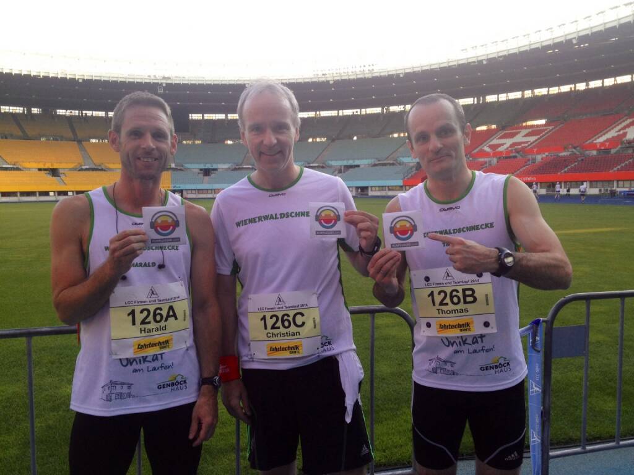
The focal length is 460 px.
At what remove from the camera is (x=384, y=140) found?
56062 millimetres

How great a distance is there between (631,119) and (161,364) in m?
48.1

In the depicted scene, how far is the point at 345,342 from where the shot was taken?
230cm

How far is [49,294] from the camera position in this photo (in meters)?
8.30

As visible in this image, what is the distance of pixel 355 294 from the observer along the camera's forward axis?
8.31 meters

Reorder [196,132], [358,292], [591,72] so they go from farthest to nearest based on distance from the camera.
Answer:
[196,132] → [591,72] → [358,292]

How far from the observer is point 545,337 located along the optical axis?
9.52 ft

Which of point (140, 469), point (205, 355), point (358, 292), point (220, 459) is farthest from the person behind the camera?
point (358, 292)

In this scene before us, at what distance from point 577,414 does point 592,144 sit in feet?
141

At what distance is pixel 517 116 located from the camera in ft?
163

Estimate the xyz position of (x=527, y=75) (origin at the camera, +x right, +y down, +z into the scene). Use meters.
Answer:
(20.25, -15.61, 44.47)

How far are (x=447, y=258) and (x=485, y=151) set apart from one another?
48123mm

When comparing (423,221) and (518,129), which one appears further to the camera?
(518,129)

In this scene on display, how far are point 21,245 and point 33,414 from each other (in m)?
13.9

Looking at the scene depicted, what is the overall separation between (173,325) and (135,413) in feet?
1.35

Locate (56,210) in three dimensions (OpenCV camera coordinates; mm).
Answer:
(-1206, -124, 2139)

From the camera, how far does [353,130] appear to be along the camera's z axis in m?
59.7

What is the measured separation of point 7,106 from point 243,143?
6248 centimetres

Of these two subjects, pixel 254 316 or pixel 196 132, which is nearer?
pixel 254 316

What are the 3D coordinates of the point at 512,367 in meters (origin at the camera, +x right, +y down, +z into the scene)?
(0.97, 0.64, 2.29)

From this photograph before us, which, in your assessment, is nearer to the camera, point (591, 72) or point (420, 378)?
point (420, 378)

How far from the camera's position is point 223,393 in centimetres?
225

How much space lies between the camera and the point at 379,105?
56.3 metres
